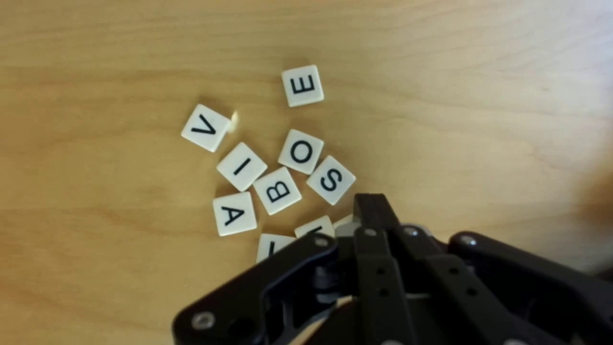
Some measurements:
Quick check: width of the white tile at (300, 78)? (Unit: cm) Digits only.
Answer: 1.9
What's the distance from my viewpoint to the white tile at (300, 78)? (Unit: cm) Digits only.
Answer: 18.0
